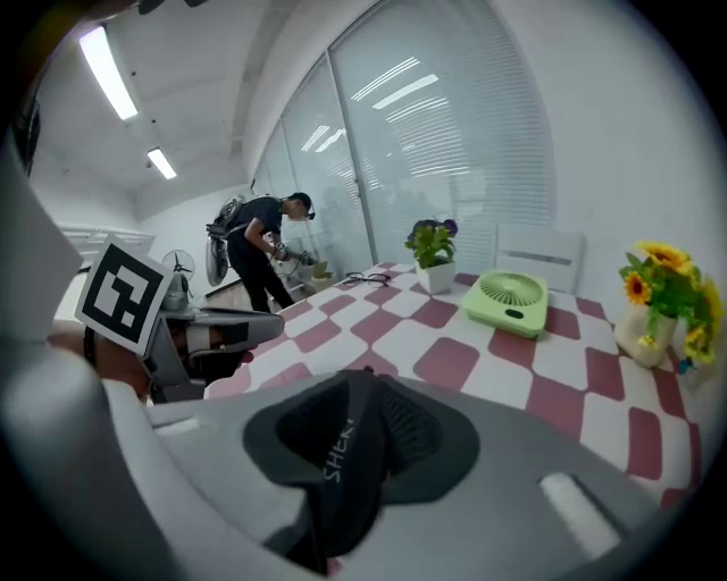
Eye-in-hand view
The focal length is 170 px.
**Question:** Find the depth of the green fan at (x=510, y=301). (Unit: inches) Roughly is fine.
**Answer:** 9 in

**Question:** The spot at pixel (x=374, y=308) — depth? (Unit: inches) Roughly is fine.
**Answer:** 14 in

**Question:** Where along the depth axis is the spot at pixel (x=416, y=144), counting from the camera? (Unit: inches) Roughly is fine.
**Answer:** 27 in

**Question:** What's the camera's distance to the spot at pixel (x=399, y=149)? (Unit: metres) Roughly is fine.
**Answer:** 0.76 m

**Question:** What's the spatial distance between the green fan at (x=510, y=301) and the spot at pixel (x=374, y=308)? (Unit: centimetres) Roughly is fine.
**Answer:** 25 cm

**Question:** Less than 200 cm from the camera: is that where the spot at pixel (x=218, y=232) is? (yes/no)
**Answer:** Yes

